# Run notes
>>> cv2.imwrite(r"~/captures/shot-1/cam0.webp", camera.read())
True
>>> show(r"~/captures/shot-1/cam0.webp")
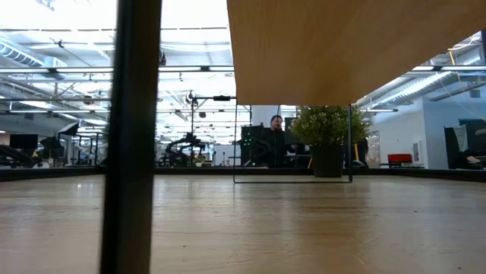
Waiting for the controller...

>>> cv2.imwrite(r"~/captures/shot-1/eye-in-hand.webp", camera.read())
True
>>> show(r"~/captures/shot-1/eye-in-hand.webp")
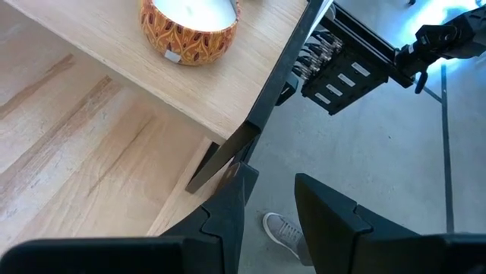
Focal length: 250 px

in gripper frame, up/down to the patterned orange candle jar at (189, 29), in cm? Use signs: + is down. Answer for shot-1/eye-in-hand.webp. -6.6
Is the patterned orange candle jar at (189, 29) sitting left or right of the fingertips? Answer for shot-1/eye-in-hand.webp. left
